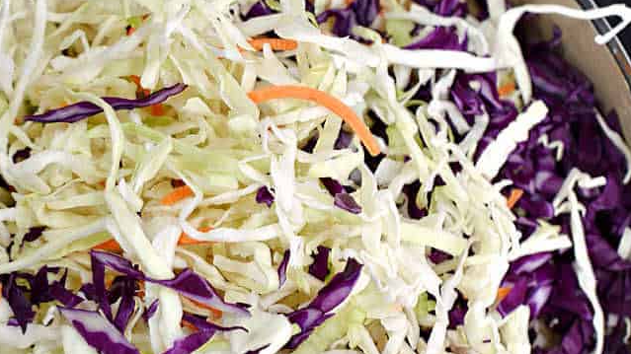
Find the distance between the purple cabbage piece at (112, 102) and the camera.
=> Roughly 483 millimetres from the viewpoint.
the depth at the shredded carrot at (323, 102)?
=> I'd estimate 477 millimetres.
From the camera, how far is the spot at pixel (292, 35)?
=> Estimated at 481 millimetres.
Give the 3D distance separating the shredded carrot at (323, 102) and the purple cabbage piece at (112, 102).
=> Just about 64 millimetres.
distance camera the spot at pixel (103, 347)
=> I'd estimate 474 millimetres.
Is the spot at pixel (422, 177) less than 200 millimetres away from where the picture was taken?
=> No
